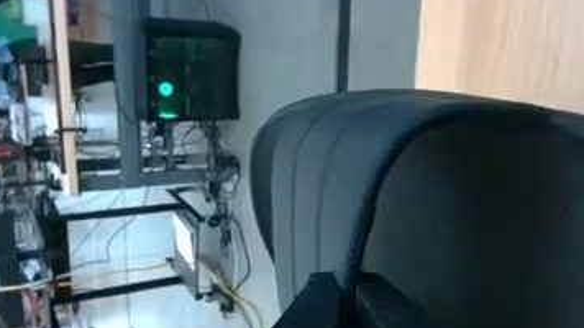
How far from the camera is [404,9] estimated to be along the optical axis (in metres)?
1.64

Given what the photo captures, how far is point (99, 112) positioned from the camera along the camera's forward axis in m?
2.92

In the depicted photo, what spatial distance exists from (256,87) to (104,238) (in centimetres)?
135.7

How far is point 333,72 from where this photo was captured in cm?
197.1

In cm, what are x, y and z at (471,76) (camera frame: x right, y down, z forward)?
(9.0, -4.4, 27.0)

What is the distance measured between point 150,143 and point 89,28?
0.65 metres

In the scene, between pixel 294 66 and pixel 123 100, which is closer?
pixel 294 66

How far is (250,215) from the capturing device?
258.7 cm

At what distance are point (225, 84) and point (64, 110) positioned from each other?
76.1cm

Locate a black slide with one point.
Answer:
(560, 299)

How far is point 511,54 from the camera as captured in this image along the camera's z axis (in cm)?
25.0

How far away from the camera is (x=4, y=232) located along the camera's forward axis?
8.779 feet

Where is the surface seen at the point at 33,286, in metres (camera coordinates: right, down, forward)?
(-1.292, 0.612, 2.623)

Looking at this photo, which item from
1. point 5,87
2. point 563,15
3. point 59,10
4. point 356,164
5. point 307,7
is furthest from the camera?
point 5,87

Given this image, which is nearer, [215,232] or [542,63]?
[542,63]

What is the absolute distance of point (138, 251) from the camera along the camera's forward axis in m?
3.27

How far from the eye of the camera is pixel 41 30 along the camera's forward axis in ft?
8.09

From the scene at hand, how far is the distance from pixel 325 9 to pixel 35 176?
1.78 metres
